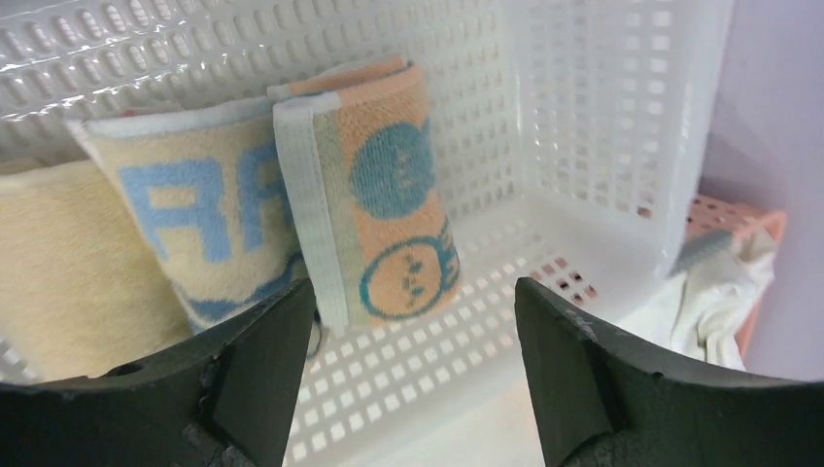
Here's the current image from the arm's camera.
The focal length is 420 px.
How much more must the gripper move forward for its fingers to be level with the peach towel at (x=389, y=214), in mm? The peach towel at (x=389, y=214): 46 mm.
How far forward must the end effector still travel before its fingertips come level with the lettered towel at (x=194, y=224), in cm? Still 2.6 cm.
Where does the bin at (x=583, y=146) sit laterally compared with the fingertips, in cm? Around 10.6 cm right.
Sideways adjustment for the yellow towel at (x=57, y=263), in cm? Maybe 13.0 cm left.
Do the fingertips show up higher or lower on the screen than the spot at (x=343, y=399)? In the 2D image, the fingertips appear higher than the spot at (x=343, y=399).
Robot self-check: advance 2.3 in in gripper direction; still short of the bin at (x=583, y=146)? yep
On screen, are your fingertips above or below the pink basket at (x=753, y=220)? In the image, the fingertips are below the pink basket at (x=753, y=220).
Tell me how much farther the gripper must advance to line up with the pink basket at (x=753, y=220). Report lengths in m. 0.135 m in the pointing direction.
